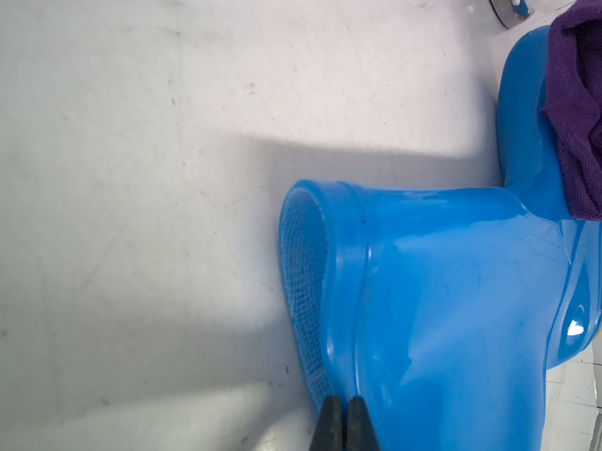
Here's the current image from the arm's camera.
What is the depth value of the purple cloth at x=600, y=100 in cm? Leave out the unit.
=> 18.0
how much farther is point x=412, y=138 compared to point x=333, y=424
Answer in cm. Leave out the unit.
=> 8.3
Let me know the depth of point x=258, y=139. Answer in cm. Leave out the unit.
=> 9.9
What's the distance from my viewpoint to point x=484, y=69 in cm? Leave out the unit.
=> 24.8
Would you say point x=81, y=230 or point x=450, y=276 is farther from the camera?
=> point x=450, y=276
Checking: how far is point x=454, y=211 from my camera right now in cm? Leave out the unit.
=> 11.9
